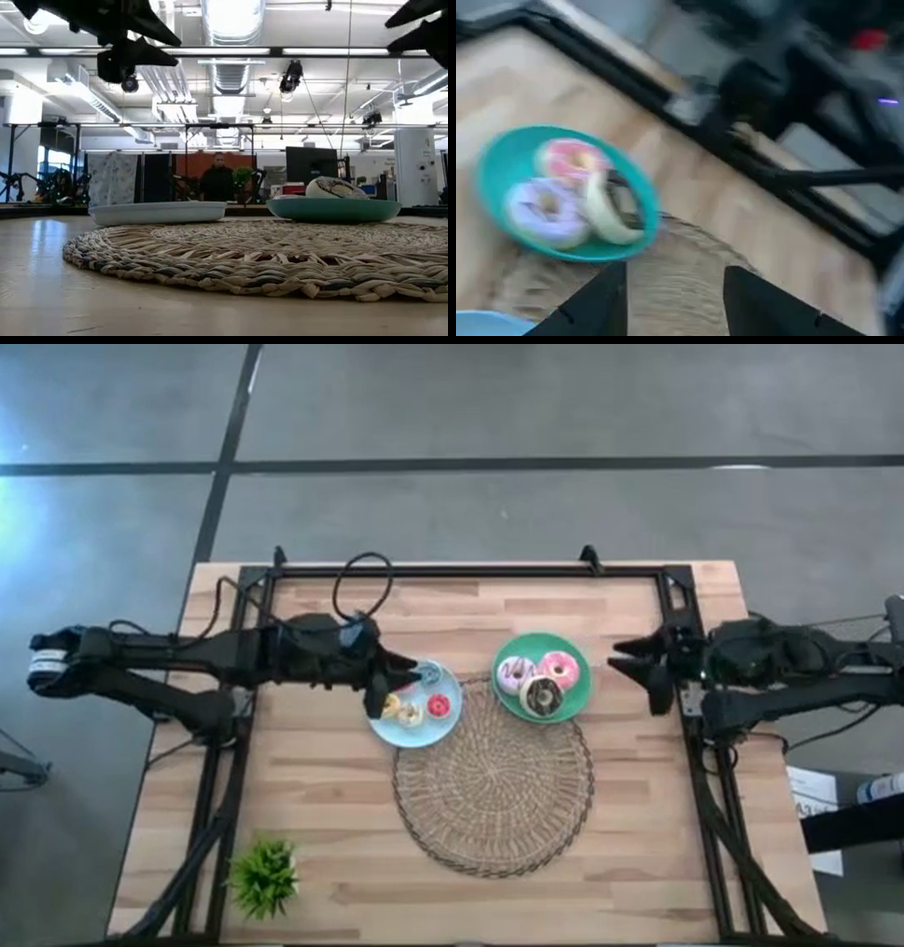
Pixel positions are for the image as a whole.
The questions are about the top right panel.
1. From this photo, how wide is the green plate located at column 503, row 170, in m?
0.19 meters
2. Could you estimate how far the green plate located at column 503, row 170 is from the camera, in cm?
39 centimeters
